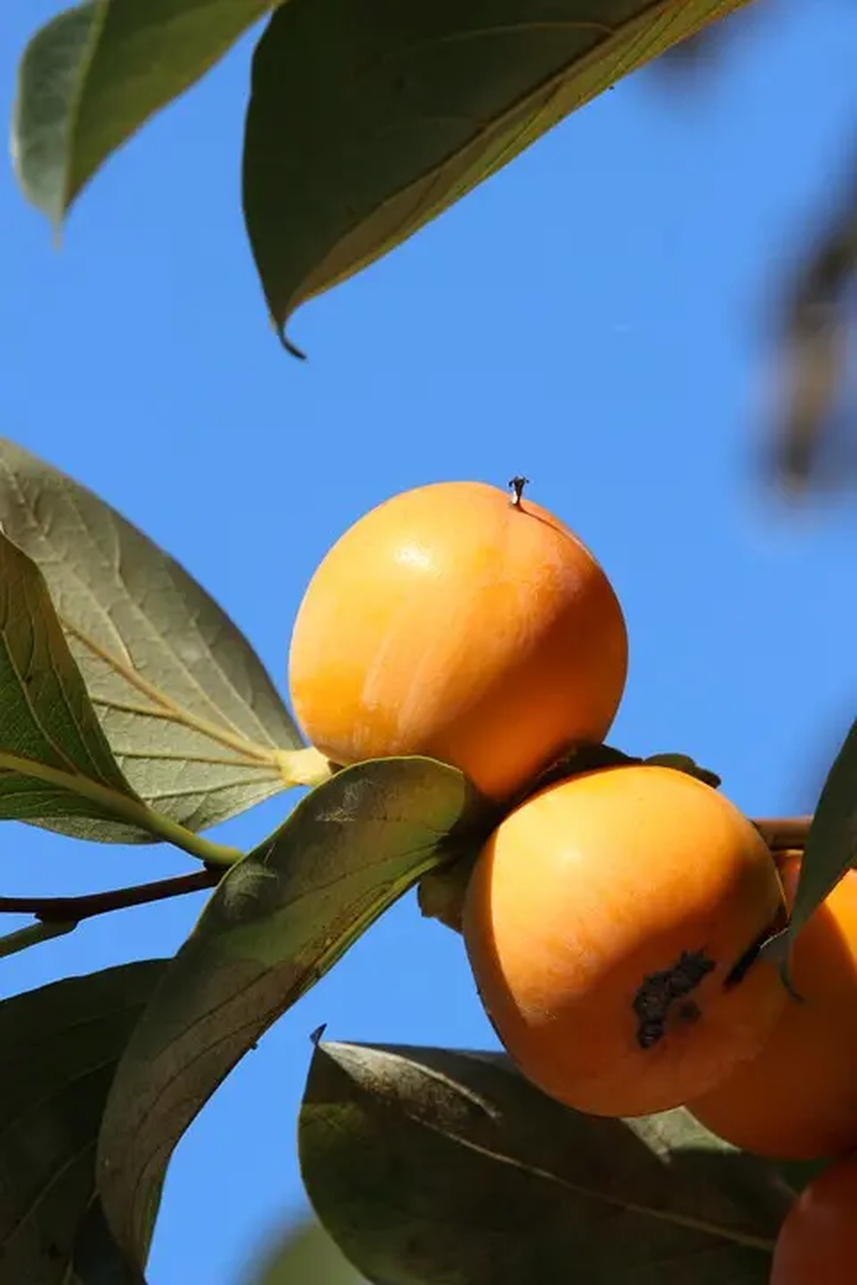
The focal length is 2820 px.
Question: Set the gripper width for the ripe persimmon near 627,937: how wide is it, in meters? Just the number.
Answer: 0.062

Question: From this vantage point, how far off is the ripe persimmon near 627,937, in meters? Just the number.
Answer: 0.500

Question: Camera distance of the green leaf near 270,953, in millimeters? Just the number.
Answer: 506

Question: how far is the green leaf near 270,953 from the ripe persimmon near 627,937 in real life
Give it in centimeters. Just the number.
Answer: 6.4

